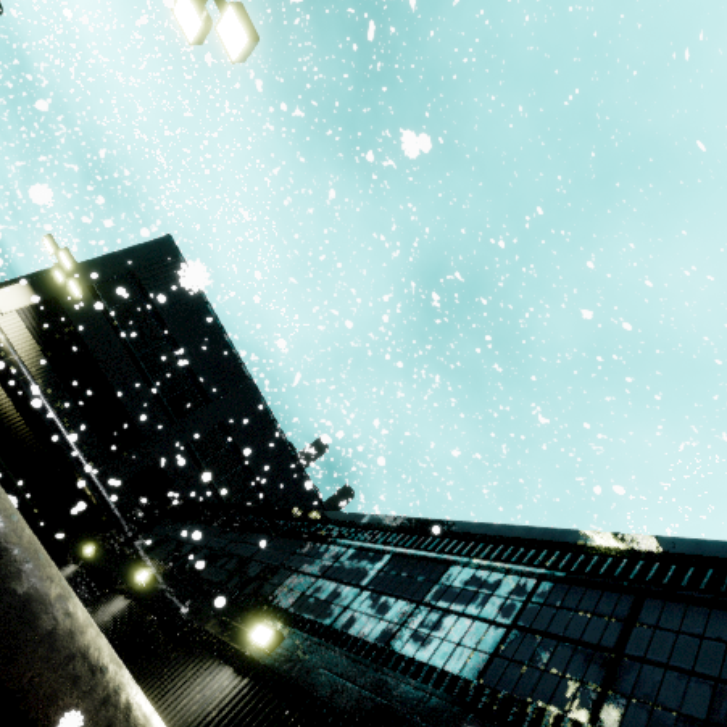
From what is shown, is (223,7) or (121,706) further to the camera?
(223,7)

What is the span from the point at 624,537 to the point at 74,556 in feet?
58.0

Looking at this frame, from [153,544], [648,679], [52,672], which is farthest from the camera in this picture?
[153,544]

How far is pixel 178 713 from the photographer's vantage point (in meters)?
6.96

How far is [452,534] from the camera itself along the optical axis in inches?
285

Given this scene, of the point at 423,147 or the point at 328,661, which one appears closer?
the point at 423,147

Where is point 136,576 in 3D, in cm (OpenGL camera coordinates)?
(-517, -492, -1282)

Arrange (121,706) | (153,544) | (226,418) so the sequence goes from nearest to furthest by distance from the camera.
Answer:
1. (121,706)
2. (153,544)
3. (226,418)

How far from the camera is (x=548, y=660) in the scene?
15.8 feet

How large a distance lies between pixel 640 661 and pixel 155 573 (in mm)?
10852

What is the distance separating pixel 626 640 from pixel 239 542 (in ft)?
29.5

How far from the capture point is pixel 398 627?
21.0 ft

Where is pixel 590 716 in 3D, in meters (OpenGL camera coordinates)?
(1.86, -2.86, -4.12)

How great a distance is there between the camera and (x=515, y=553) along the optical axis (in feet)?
20.5

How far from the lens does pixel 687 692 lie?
3858 mm

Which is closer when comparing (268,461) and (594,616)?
(594,616)

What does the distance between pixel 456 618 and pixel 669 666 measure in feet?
7.87

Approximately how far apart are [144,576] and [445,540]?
772cm

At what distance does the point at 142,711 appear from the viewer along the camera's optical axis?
16.8 ft

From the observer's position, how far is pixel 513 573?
6.15 meters

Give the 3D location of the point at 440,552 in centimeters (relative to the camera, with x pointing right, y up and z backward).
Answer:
(111, -259, -713)

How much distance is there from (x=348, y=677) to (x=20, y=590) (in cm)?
333

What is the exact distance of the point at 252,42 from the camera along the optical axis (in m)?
8.67
